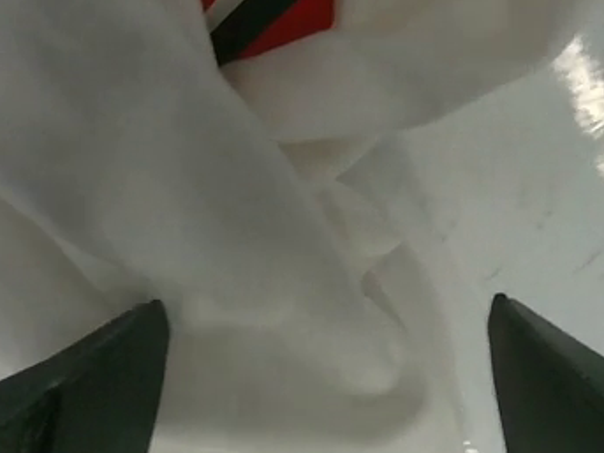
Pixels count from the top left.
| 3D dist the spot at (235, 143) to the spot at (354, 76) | 0.034 m |
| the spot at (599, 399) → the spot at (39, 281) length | 0.122 m |
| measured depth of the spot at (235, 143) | 0.140 m |
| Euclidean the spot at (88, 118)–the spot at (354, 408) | 0.088 m |
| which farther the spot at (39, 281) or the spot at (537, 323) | The spot at (39, 281) |
